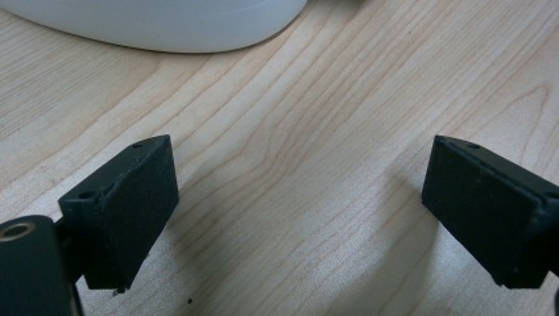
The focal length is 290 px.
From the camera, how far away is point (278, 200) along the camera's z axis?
0.324ft

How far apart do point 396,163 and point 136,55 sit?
4.55 inches

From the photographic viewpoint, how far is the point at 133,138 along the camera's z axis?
0.11m

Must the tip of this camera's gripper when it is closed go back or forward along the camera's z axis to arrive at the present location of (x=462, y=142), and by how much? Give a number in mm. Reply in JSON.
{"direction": "back", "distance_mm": 32}

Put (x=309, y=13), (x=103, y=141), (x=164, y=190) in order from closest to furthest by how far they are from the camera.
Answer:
1. (x=164, y=190)
2. (x=103, y=141)
3. (x=309, y=13)

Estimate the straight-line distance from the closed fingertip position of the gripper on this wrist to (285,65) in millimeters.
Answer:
43

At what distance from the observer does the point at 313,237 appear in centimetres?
9.4

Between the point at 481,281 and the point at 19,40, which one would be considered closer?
the point at 481,281

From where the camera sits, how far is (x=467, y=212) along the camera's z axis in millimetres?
73

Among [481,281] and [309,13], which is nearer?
[481,281]

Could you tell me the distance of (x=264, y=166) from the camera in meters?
0.10

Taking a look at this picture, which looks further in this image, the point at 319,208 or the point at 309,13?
the point at 309,13

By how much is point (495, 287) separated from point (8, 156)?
0.563ft

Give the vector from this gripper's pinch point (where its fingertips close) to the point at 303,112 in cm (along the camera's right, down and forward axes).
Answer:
(0.0, -2.0, 0.1)

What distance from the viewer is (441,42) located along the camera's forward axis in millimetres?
128

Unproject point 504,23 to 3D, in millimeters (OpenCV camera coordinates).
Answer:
(105, -64, 133)

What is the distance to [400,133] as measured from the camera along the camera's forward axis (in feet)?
0.36

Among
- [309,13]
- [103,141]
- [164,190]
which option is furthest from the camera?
[309,13]

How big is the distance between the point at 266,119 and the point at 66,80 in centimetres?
8.5

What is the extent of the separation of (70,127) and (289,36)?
0.10 meters

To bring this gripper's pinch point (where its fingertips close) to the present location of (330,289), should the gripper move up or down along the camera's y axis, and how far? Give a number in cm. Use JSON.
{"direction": "down", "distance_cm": 3.8}

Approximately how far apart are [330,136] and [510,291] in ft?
0.24

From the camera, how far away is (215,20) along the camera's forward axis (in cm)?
10.9

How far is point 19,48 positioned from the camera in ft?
0.41

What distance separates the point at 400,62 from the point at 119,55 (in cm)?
12.1

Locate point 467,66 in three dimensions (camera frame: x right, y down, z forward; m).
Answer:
(0.081, -0.040, 0.123)

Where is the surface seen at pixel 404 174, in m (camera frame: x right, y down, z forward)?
(0.045, 0.006, 0.103)
